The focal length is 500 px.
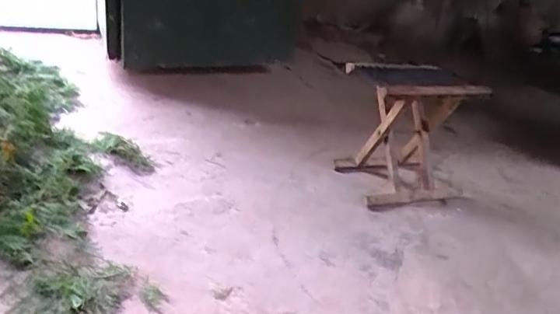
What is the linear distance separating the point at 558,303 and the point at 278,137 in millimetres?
901

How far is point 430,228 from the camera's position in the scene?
4.188ft

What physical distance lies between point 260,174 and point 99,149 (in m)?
0.460

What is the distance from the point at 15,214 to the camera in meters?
1.083

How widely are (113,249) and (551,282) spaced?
3.242 feet

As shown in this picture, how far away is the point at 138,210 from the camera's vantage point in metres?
1.248

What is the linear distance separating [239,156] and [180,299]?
25.94 inches

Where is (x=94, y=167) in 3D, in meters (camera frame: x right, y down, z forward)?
(-0.479, 0.027, 1.296)

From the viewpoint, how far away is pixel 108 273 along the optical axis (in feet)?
3.343

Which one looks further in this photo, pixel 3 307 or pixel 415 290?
pixel 415 290

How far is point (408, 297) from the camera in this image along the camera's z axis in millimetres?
1049

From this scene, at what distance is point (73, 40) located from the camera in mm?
1881

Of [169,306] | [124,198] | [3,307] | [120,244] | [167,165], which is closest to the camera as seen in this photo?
[3,307]

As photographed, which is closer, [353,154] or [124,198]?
[124,198]

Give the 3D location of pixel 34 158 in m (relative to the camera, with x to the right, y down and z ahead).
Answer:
(-0.594, 0.005, 1.216)

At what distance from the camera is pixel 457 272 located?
3.754 ft

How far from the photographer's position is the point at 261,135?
1638 millimetres

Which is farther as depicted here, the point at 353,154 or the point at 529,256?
the point at 353,154

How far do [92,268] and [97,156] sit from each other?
0.402 meters

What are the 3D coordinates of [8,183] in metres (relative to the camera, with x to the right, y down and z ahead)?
(-0.619, 0.059, 1.146)

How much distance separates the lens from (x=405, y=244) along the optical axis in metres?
1.235

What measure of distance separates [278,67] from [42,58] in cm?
103.1

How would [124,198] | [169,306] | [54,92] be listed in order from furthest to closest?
[54,92] → [124,198] → [169,306]
